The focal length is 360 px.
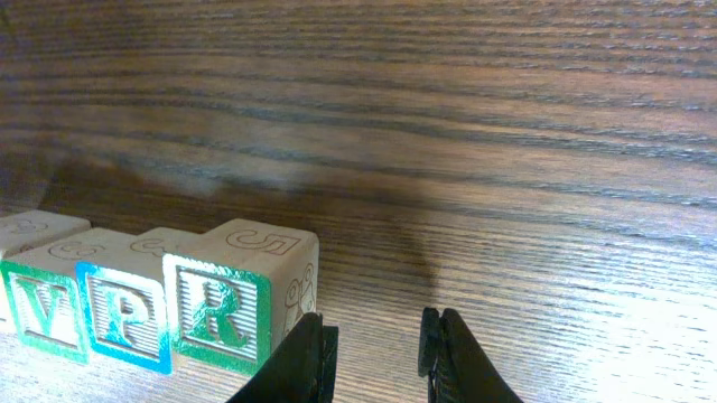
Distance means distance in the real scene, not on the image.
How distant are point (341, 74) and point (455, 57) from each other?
0.030 metres

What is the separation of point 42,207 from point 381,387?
147 mm

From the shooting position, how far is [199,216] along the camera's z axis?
0.122 m

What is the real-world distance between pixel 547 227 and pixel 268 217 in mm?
80

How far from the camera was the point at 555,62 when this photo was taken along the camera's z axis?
0.084 m

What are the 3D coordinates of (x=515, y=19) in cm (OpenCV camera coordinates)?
(3.7, -4.2, 8.4)

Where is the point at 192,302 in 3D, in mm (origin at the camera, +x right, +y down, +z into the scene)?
(-41, 26, 91)

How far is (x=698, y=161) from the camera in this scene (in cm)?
8.1

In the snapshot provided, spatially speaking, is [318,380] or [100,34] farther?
[100,34]

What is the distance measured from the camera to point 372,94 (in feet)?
0.318

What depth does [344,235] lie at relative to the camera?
0.109 m

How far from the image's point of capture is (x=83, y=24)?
0.117 metres

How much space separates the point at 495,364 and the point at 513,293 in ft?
0.077

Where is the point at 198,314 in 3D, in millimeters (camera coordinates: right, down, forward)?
(-39, 28, 91)

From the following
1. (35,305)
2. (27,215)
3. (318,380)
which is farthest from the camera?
(27,215)

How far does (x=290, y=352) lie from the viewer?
2.70 inches

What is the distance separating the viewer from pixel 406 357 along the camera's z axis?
114mm

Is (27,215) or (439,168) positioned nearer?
(439,168)

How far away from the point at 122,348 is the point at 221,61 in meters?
0.087

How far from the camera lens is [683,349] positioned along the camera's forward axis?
0.300 feet

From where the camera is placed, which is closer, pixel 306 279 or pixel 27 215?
pixel 306 279

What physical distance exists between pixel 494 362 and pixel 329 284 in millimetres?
54

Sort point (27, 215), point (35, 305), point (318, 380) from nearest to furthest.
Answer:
point (318, 380)
point (35, 305)
point (27, 215)
